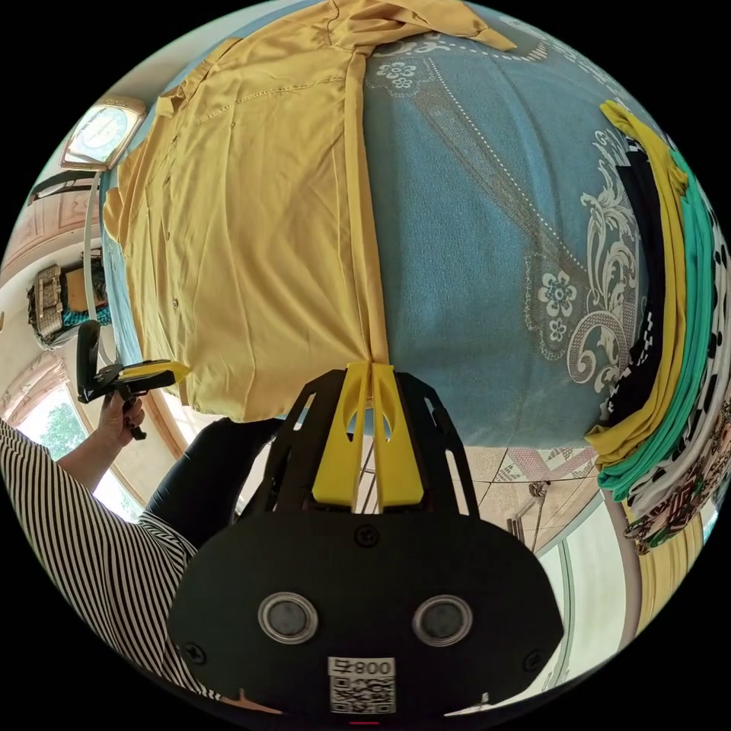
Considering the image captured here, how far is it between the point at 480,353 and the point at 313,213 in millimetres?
189

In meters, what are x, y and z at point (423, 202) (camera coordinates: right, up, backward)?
(0.043, 0.129, -0.130)

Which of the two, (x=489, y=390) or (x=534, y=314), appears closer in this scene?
(x=534, y=314)

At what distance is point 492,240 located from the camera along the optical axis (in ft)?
0.415

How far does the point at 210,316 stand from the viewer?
0.758 ft

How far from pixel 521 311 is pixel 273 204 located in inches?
9.60

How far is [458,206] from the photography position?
12.4cm

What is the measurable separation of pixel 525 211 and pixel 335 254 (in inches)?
6.33

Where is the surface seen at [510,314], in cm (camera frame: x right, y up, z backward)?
(11.3, 4.5, -14.3)

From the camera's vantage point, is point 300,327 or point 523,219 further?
point 300,327

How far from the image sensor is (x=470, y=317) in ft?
0.508

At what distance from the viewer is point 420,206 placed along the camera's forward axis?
0.132 meters

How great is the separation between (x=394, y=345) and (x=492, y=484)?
4.066ft

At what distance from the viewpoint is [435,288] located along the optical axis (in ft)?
0.508

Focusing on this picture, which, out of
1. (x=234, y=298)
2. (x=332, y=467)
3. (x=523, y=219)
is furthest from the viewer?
(x=234, y=298)

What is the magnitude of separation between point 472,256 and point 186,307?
0.364 meters

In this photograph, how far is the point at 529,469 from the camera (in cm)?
86.5

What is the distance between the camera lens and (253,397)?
0.243 m

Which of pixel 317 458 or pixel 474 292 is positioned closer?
pixel 317 458

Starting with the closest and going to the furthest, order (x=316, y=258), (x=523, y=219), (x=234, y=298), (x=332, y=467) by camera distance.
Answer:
(x=332, y=467) < (x=523, y=219) < (x=316, y=258) < (x=234, y=298)

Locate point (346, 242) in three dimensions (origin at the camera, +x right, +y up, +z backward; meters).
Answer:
(-0.018, 0.105, -0.155)

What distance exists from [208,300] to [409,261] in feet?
0.828

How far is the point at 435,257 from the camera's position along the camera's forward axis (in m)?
0.146
